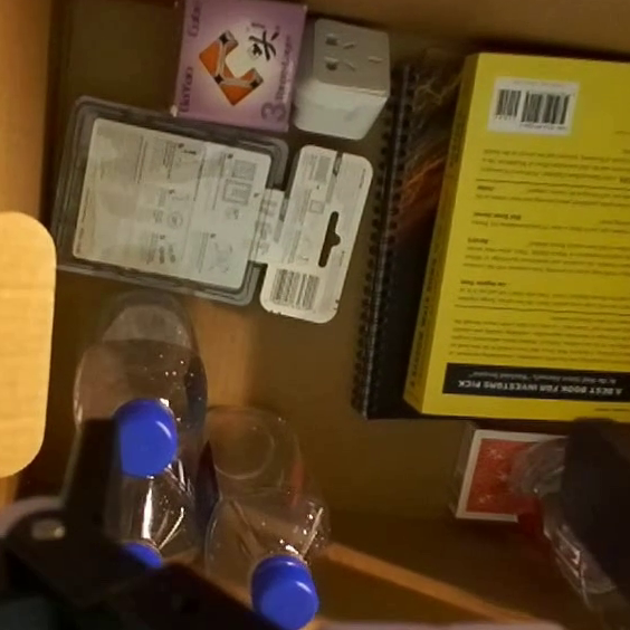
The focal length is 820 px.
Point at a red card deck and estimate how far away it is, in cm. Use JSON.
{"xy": [494, 474], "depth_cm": 54.3}
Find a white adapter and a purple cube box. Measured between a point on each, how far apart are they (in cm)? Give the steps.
White adapter: pixel (343, 74), depth ≈ 42.3 cm
Purple cube box: pixel (239, 58), depth ≈ 40.9 cm
Difference in the image plane ≈ 5.4 cm
Depth difference = 42.3 − 40.9 = 1.4 cm
Total distance = √(difference in the image plane² + depth difference²) = √(5.4² + 1.4²) = 5.6 cm
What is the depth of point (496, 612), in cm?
44.0
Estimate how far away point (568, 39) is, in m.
0.412
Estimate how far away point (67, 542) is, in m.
0.113
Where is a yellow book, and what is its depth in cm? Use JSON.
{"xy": [560, 237], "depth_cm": 47.0}
